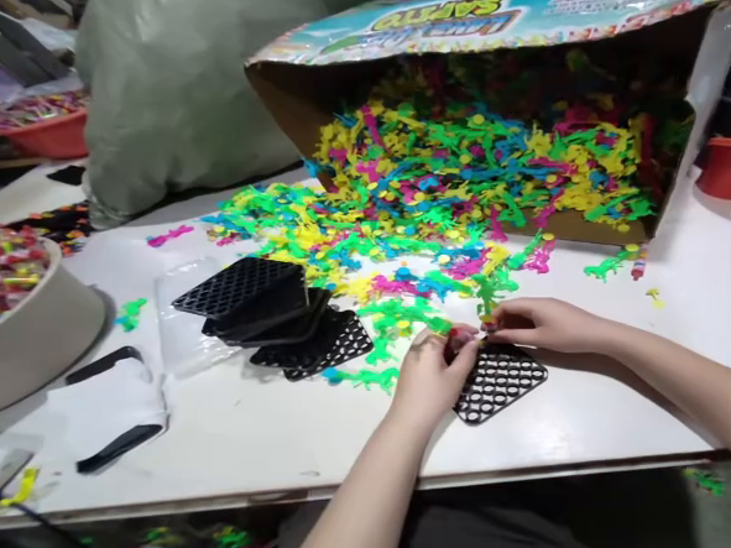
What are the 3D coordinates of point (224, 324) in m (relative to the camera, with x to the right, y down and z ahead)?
(-0.116, 0.061, 0.381)

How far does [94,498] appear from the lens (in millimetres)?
413

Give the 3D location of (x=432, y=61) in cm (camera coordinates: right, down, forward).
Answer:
(9.9, -39.4, 55.0)

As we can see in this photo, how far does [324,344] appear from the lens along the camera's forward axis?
43.3cm

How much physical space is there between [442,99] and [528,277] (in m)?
0.338

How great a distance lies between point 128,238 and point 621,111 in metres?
0.858

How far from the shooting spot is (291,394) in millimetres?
419

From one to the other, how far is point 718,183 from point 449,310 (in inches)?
16.95

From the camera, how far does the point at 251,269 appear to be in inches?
17.20

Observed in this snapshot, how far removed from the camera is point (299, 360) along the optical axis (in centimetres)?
41.9

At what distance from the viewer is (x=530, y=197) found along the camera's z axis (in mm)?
509

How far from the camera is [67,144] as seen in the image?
130.9 cm

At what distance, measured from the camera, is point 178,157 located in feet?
2.423

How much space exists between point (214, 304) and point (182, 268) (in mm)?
300

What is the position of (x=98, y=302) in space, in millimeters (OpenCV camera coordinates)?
(-358, 57, 652)

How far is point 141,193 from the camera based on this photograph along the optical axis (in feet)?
2.721

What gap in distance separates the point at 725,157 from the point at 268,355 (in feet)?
2.090
